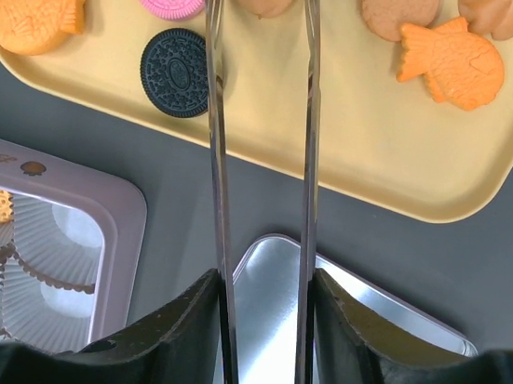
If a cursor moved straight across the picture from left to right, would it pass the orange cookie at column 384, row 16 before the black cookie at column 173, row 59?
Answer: No
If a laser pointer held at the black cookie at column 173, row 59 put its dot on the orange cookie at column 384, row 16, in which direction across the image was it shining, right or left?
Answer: Right
